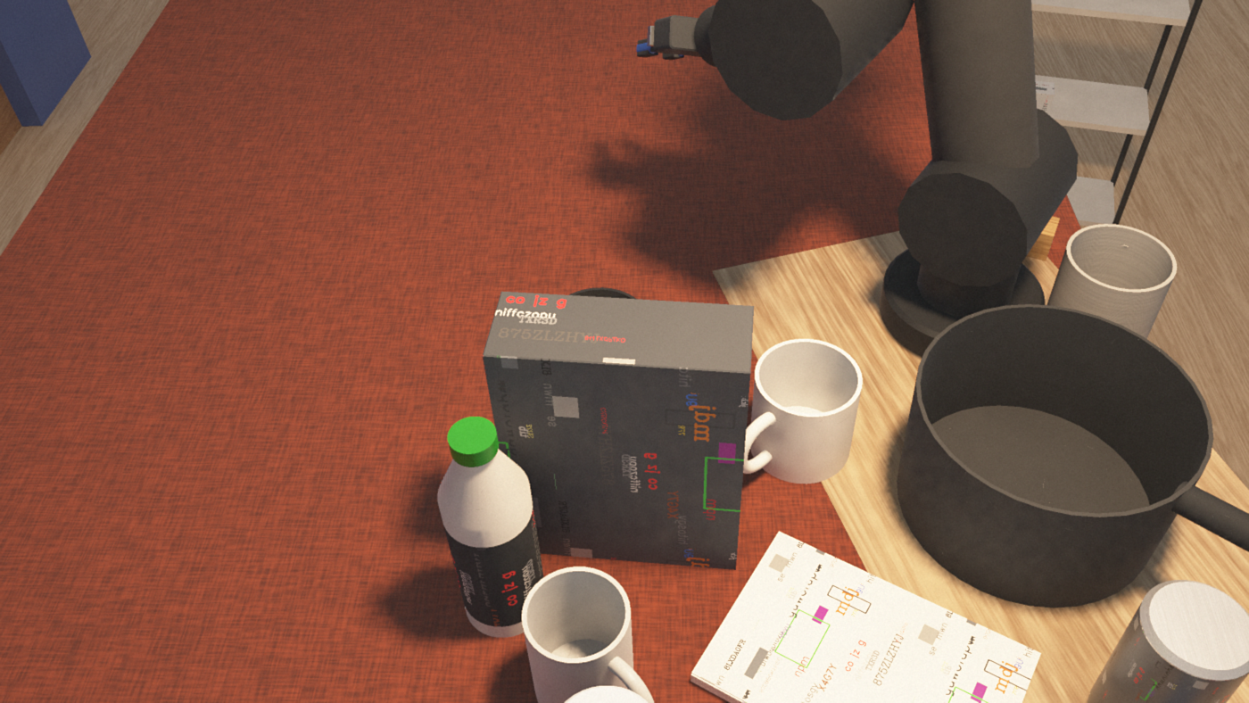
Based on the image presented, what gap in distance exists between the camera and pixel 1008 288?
92.8 cm

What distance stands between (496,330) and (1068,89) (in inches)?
75.79

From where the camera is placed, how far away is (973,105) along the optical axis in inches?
31.80

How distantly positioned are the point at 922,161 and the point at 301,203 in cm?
66.3

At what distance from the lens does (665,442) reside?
71.3cm

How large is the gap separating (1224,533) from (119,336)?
3.020 feet

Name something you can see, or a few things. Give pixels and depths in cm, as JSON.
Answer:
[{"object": "box", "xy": [625, 422], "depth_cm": 70.3}, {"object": "bottle", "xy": [489, 528], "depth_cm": 68.3}]

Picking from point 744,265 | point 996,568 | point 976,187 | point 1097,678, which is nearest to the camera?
point 1097,678

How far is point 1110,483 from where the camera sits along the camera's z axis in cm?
84.9

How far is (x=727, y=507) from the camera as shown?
0.755m

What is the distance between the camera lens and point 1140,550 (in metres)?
0.744

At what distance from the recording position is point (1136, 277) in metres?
0.925

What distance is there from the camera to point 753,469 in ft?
2.769

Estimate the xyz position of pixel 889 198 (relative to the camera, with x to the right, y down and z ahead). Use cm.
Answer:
(27.3, -15.8, 111.8)

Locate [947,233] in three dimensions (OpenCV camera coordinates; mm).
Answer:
(260, -95, 869)

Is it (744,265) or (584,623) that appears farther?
(744,265)

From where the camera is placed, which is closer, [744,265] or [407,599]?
[407,599]

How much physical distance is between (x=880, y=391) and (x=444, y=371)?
38.2 cm
